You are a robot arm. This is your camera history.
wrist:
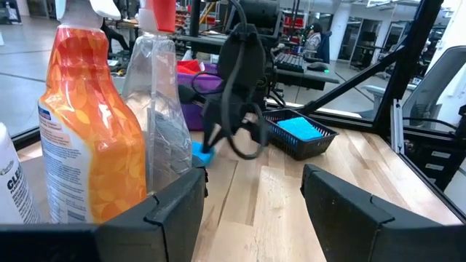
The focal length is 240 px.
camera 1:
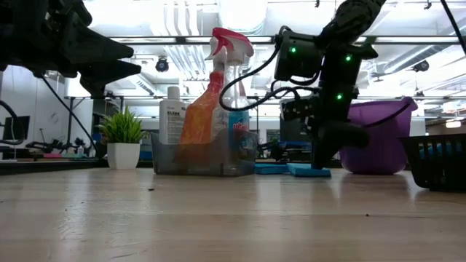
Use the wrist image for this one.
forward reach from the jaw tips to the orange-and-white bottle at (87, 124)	0.083 m.
